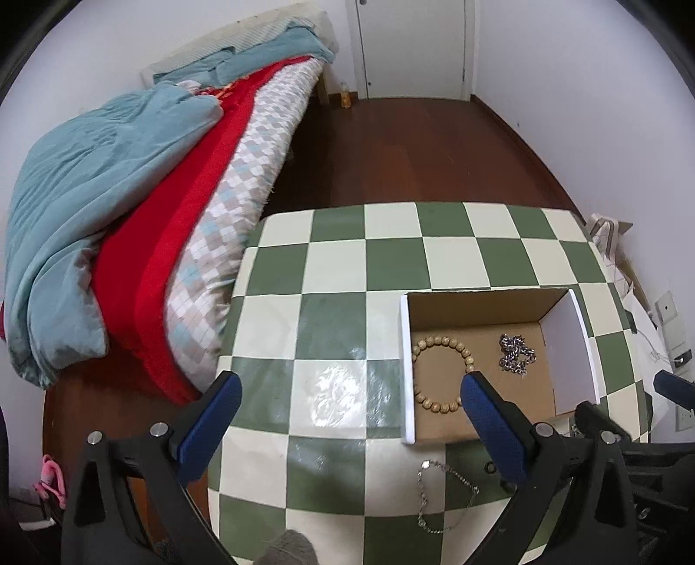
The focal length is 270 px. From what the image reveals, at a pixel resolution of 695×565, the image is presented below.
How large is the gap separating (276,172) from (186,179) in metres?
0.209

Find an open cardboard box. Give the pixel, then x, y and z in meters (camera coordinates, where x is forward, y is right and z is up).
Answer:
(482, 300), at (0.222, 0.121, -0.005)

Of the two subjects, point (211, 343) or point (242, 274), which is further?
point (242, 274)

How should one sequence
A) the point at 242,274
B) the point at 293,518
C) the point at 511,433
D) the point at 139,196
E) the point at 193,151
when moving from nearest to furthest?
the point at 511,433 < the point at 293,518 < the point at 242,274 < the point at 139,196 < the point at 193,151

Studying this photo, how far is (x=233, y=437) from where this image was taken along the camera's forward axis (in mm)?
233

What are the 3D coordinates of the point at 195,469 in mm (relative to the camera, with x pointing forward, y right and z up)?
(61, -49, -56)

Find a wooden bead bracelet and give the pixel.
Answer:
(439, 374)

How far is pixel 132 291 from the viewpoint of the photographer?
0.285 metres

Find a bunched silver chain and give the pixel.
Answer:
[515,352]

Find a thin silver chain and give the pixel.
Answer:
[439,496]

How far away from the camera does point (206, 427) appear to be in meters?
0.073

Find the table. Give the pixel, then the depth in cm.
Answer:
(339, 270), 32.6 cm

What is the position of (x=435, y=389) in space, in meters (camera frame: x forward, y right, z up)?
(0.240, 0.084, -0.093)

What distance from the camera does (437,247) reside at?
1.076ft

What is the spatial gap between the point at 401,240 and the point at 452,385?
0.193m

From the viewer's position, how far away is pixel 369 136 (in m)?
1.348

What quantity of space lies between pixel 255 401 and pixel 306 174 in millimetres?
1171

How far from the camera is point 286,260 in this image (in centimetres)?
34.4

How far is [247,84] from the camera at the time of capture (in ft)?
2.757

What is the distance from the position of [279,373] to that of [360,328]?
0.099 metres

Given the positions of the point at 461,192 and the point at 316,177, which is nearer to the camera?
the point at 461,192

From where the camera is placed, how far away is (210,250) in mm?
362
